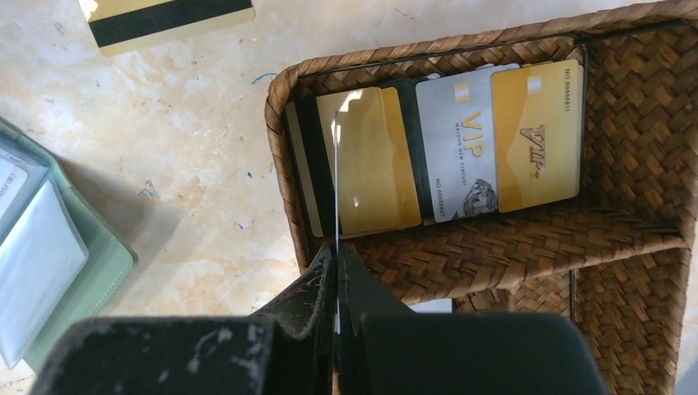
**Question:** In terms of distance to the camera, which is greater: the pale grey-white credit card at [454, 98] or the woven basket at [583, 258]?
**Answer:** The pale grey-white credit card.

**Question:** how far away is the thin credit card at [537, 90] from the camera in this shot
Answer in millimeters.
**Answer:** Approximately 208 millimeters.

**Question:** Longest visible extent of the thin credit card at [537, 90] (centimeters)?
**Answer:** Approximately 8.5 centimeters.

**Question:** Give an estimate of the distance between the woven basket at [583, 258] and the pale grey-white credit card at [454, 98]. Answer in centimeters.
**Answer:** Approximately 10.6 centimeters.

